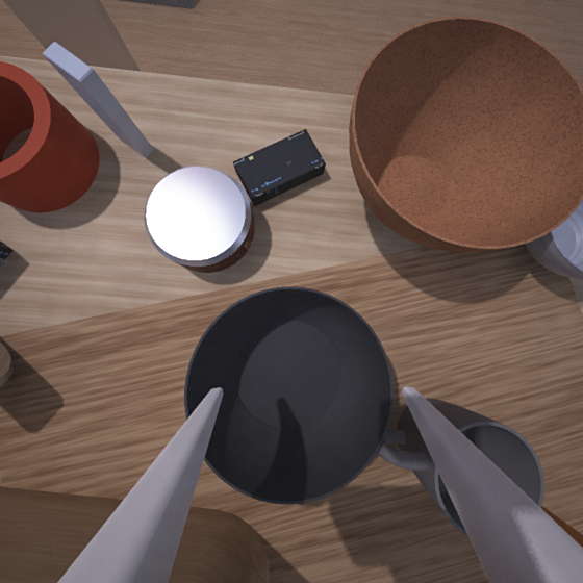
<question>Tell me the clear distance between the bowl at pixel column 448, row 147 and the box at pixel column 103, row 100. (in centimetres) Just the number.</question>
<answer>17.0</answer>
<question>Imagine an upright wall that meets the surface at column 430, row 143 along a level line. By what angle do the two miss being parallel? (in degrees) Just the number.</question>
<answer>46</answer>
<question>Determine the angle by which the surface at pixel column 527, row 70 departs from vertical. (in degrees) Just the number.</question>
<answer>14</answer>
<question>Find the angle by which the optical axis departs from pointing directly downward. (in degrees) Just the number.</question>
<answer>7</answer>
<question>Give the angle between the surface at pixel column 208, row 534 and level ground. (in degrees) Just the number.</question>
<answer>90</answer>
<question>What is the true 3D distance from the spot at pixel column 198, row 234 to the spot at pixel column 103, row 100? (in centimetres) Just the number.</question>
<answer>11.1</answer>
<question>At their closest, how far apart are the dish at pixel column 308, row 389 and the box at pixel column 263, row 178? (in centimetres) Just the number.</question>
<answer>9.1</answer>
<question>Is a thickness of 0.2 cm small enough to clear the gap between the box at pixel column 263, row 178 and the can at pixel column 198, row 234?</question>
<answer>Yes.</answer>
